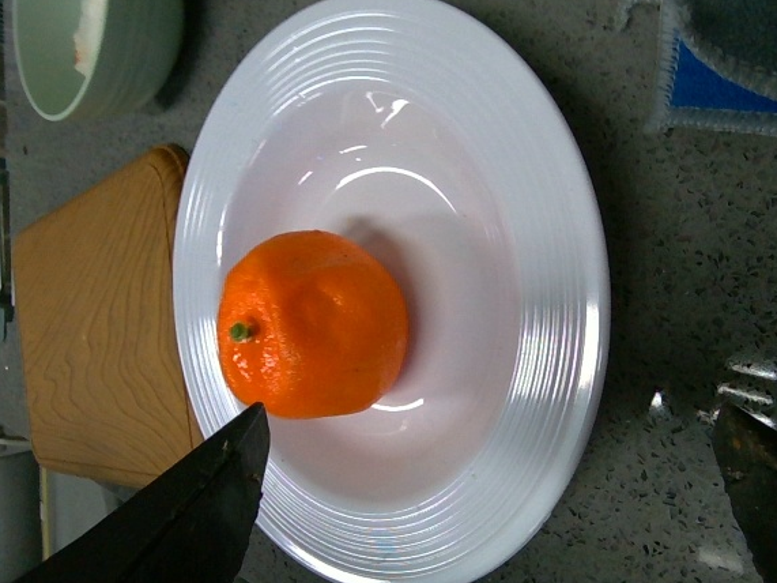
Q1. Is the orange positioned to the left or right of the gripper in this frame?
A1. left

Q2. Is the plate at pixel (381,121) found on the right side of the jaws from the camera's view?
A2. No.

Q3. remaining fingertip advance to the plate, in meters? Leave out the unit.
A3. 0.140

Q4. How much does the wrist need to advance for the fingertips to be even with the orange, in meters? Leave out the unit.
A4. 0.076

